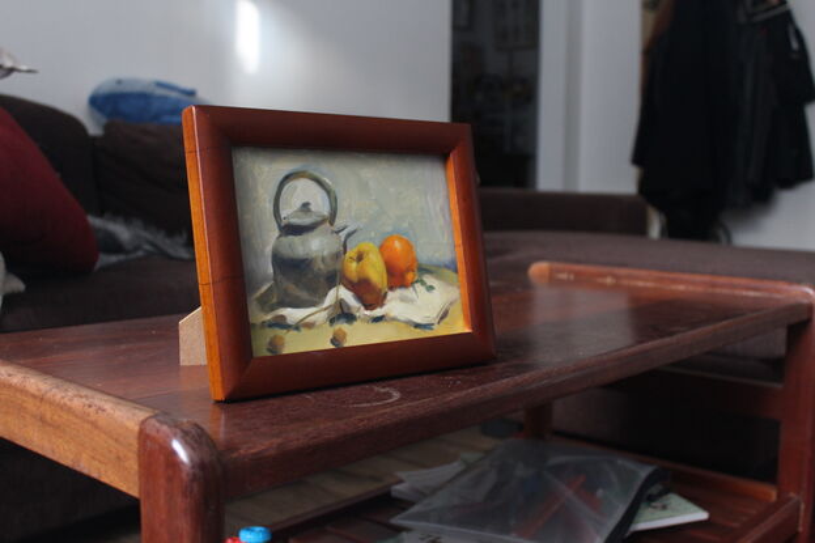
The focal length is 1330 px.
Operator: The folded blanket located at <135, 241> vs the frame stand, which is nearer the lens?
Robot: The frame stand
